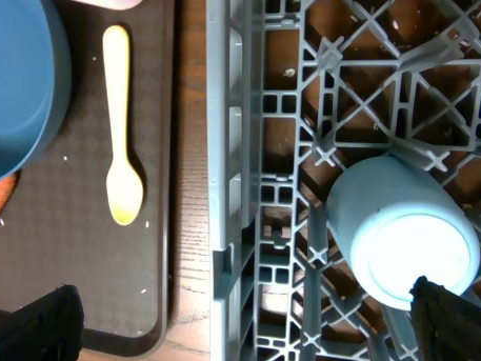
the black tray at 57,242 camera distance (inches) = 12.9
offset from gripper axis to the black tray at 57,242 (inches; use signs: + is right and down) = [-7.0, 4.4]
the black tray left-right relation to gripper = left
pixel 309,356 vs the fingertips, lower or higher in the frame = lower
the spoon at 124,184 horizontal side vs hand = left
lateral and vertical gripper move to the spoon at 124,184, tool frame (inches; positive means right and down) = [-3.9, 1.9]
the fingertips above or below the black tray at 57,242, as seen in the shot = below
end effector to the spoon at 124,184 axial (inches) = 7.6
